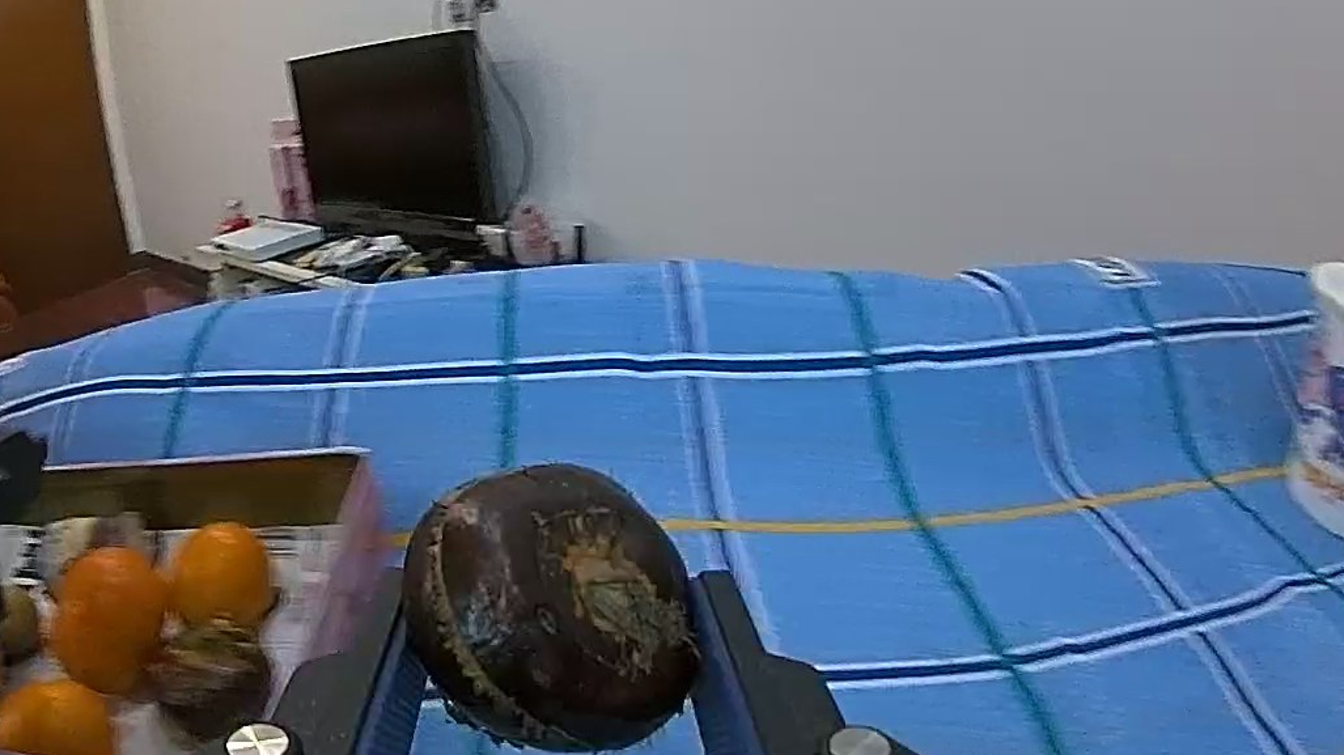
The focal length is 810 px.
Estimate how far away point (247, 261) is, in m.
2.14
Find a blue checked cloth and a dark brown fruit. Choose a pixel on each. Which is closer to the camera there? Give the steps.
Blue checked cloth: pixel (1010, 501), depth ~ 27.8 cm
Dark brown fruit: pixel (545, 590), depth ~ 9.9 cm
Depths: 9.9 < 27.8
Closer: dark brown fruit
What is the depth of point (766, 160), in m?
1.39
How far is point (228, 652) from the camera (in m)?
0.21
